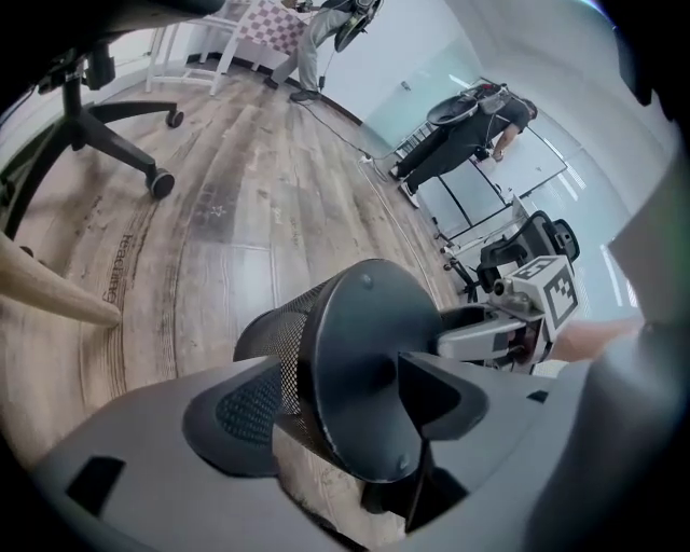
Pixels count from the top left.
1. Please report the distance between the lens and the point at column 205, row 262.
275 millimeters
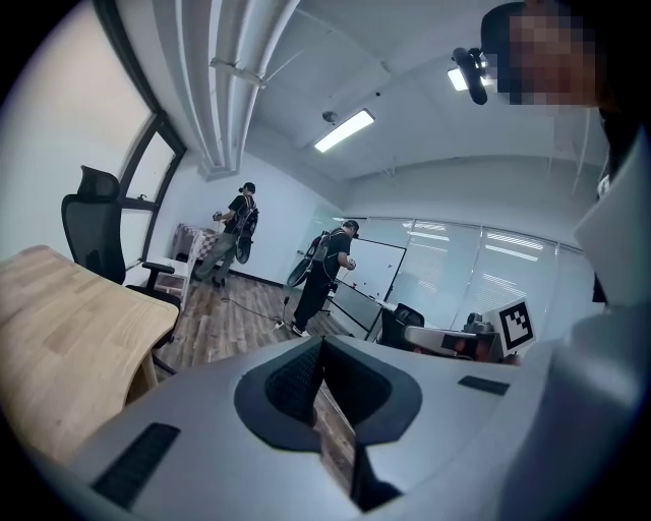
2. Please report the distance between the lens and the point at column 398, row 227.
2551 millimeters
